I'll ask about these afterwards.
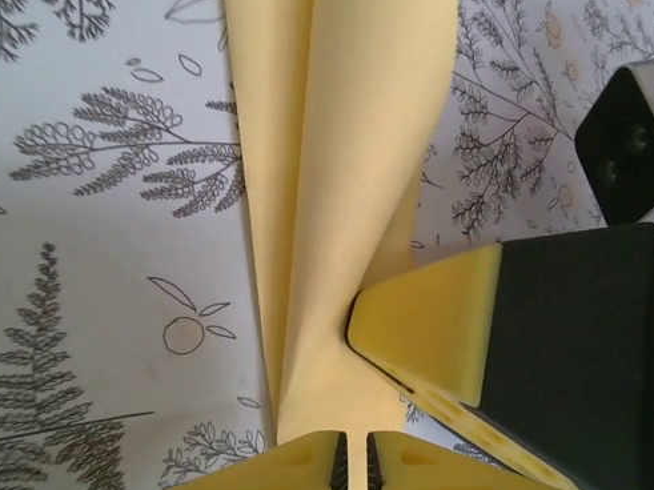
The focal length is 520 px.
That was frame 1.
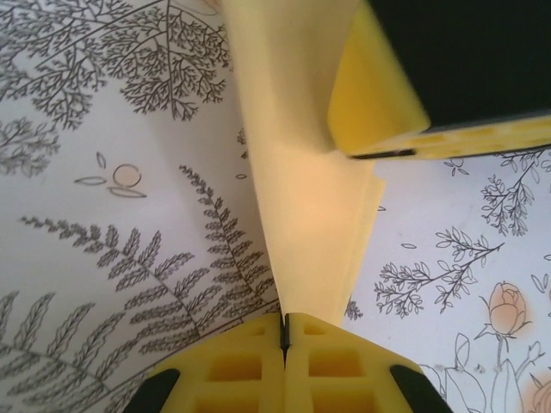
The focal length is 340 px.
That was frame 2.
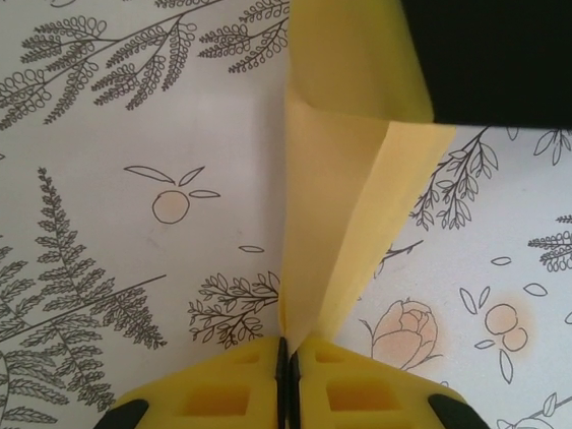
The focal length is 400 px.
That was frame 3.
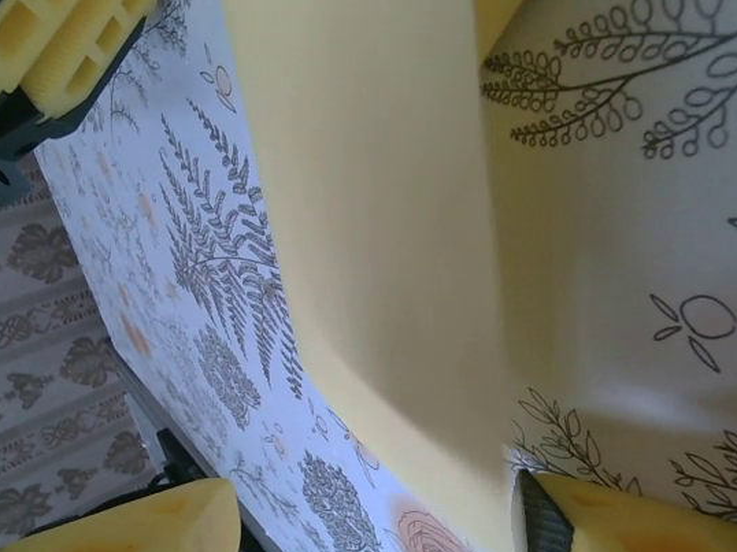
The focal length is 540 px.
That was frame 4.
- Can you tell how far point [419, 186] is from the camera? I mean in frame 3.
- 4 inches
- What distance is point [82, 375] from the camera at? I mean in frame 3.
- 4 inches
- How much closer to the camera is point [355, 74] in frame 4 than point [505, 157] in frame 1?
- 3 inches
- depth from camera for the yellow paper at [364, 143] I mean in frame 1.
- 5 inches
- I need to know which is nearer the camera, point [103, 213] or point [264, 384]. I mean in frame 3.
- point [264, 384]
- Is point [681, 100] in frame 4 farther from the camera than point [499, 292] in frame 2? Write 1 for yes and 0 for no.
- 0
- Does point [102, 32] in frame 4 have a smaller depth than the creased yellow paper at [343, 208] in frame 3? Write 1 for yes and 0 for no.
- 0
